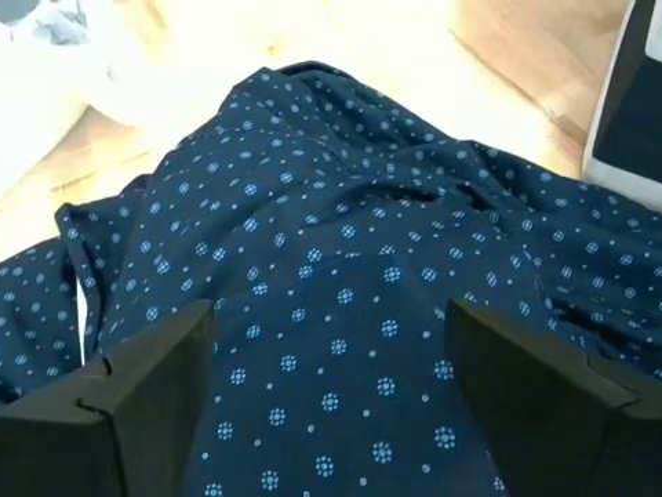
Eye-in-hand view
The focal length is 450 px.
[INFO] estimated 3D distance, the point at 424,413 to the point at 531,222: 5.2 inches.
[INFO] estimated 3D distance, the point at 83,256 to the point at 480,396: 7.5 inches.
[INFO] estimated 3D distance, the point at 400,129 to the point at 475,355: 7.9 inches.
